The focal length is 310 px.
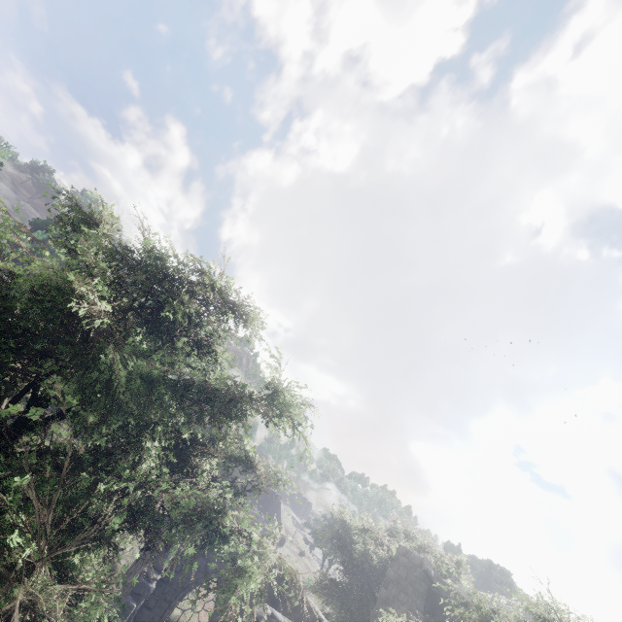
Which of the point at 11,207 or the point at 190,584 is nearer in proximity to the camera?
the point at 190,584

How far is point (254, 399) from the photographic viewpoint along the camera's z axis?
4.66 metres

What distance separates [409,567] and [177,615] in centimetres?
1071

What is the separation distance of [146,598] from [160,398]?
957 centimetres

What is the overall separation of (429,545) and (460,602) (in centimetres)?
1532

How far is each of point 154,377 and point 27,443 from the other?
256cm

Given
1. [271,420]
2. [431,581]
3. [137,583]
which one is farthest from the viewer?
[431,581]

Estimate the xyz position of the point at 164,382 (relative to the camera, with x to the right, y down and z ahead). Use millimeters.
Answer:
(-2142, 1046, 4555)

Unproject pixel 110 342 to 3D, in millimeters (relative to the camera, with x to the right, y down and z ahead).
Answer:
(-2252, 354, 3490)

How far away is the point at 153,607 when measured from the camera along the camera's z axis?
36.1 ft

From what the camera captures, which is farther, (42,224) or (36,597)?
(42,224)

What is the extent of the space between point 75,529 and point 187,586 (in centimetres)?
1095

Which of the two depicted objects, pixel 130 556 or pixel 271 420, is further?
pixel 130 556

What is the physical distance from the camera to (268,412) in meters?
4.92

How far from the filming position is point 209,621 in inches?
464

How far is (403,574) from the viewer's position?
14875 millimetres

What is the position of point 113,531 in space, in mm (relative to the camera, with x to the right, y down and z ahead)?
(-2494, 2776, 3922)

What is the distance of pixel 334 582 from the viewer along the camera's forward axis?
1894cm

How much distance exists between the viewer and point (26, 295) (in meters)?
3.41

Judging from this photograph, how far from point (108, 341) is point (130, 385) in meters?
0.64

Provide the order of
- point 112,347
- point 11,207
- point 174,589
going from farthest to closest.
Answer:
point 11,207, point 174,589, point 112,347

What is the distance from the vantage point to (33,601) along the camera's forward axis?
7.25 ft

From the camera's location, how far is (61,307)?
3303 millimetres
